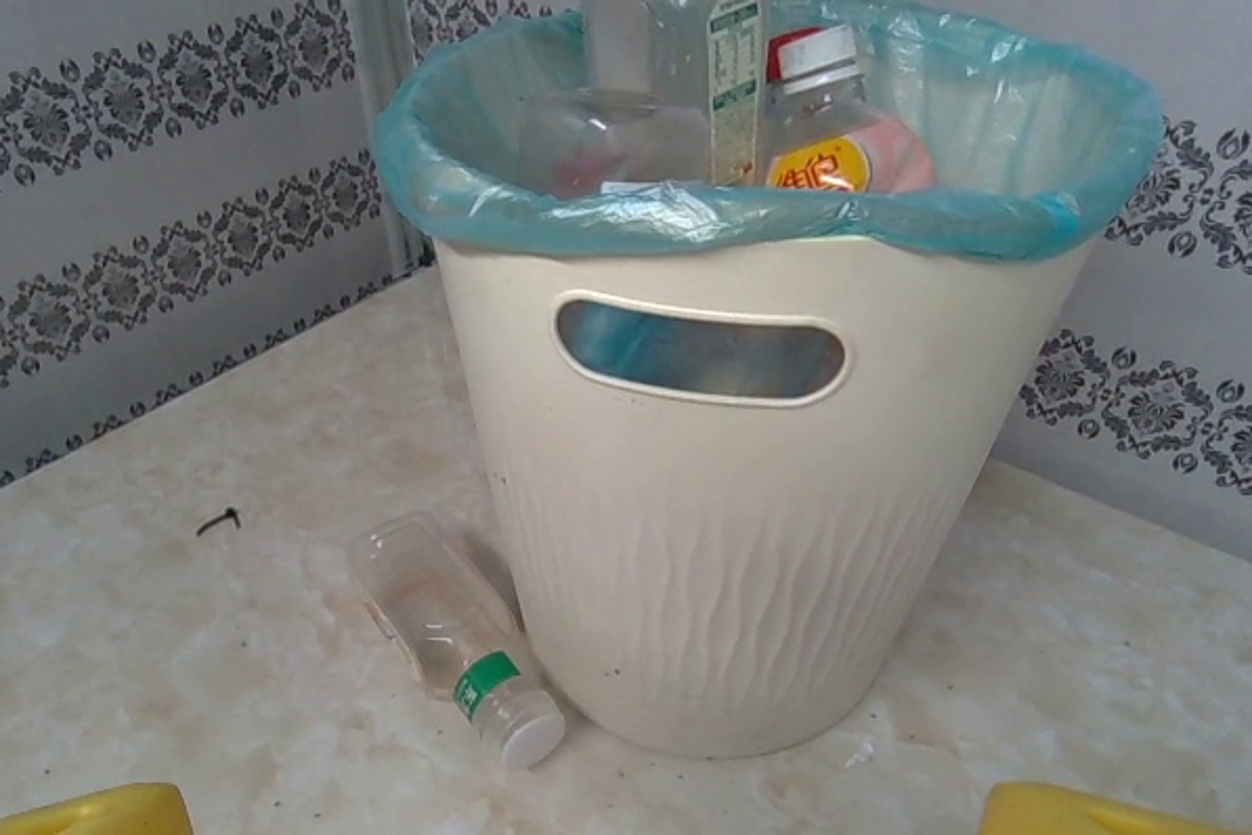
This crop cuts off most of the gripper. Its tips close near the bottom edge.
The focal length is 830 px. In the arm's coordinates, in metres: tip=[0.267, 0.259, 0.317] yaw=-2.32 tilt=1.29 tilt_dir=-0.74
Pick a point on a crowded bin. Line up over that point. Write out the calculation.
Crowded bin: at (749, 525)
Where the gripper would land: below the picture
Error right in the picture ≈ 0.056 m
Error up in the picture ≈ 0.173 m
Picture right, in the arm's axes = (cos(yaw), sin(yaw)) = (cos(-2.32), sin(-2.32)) = (-0.681, -0.732)
Picture up, in the arm's axes = (-sin(yaw), cos(yaw)) = (0.732, -0.681)
Move = error right · picture right + error up · picture up = 0.056 · (-0.681, -0.732) + 0.173 · (0.732, -0.681) = (0.088, -0.159) m
Target = tip + move = (0.267, 0.259) + (0.088, -0.159) = (0.355, 0.100) m
Distance to move = √(0.088² + (-0.159)²) = 0.182 m
Lined up before moving (within 0.02 m)? 0.182 ≥ 0.02, so no
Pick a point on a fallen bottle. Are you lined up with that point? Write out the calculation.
Fallen bottle: at (445, 630)
Where the gripper would land: below the picture
Error right in the picture ≈ -0.080 m
Error up in the picture ≈ 0.239 m
Picture right, in the arm's axes = (cos(yaw), sin(yaw)) = (cos(-2.32), sin(-2.32)) = (-0.681, -0.732)
Picture up, in the arm's axes = (-sin(yaw), cos(yaw)) = (0.732, -0.681)
Move = error right · picture right + error up · picture up = -0.080 · (-0.681, -0.732) + 0.239 · (0.732, -0.681) = (0.229, -0.104) m
Target = tip + move = (0.267, 0.259) + (0.229, -0.104) = (0.496, 0.155) m
Distance to move = √(0.229² + (-0.104)²) = 0.252 m
Lined up (within 0.02 m)? 0.252 ≥ 0.02, so no
